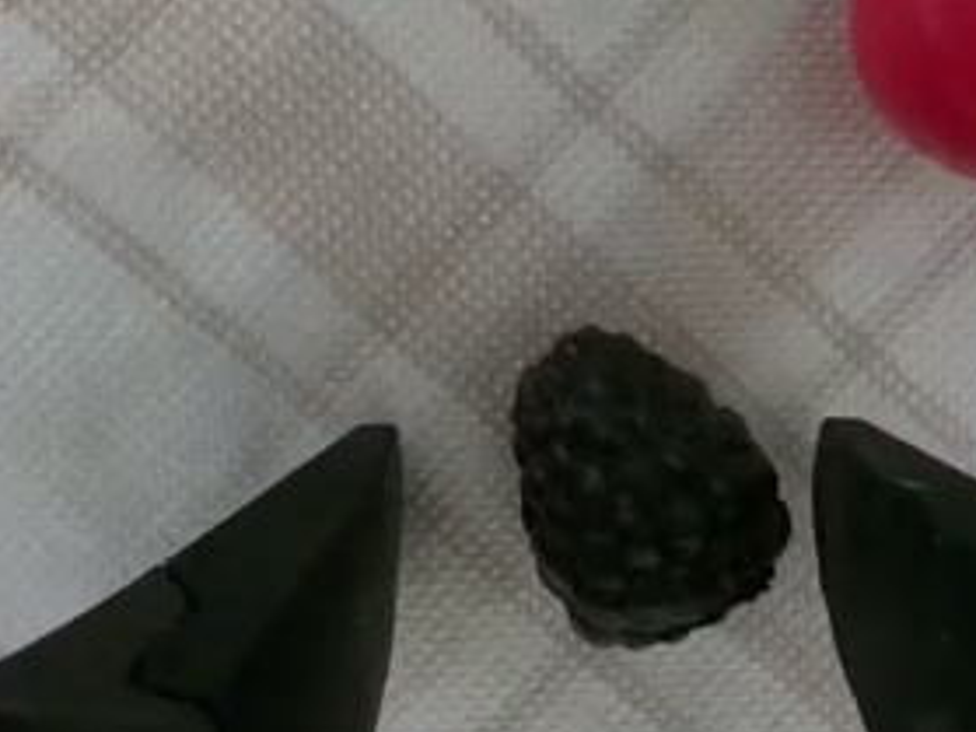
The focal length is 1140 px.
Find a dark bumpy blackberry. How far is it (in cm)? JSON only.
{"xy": [655, 513], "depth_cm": 9.5}
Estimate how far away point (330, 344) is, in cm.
10.8
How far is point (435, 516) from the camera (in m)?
0.11
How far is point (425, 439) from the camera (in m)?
0.11
